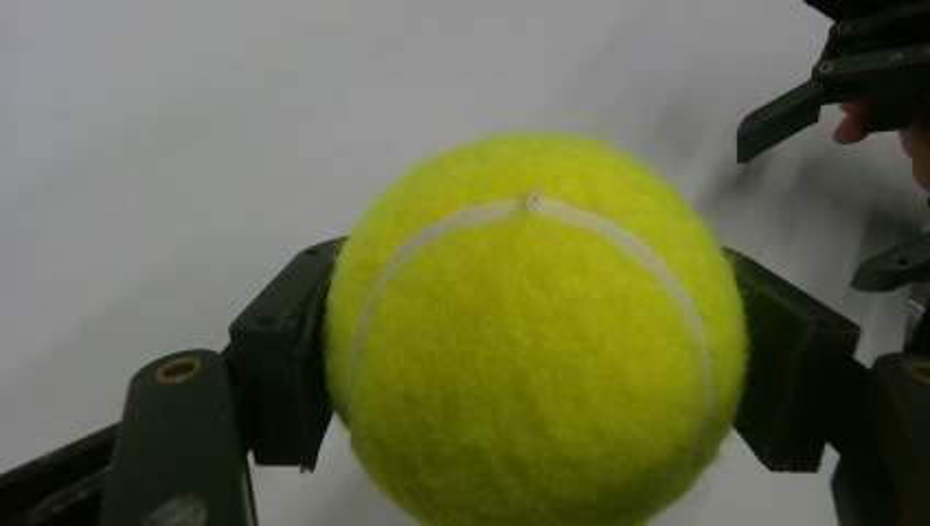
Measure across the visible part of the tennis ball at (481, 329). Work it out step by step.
Real size: about 6.2 cm
Endpoints: (327, 329), (742, 329)
Apparent size = 742 - 327 = 415 px
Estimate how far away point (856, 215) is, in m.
0.269
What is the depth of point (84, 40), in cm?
20.2
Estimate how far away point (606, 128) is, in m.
0.254
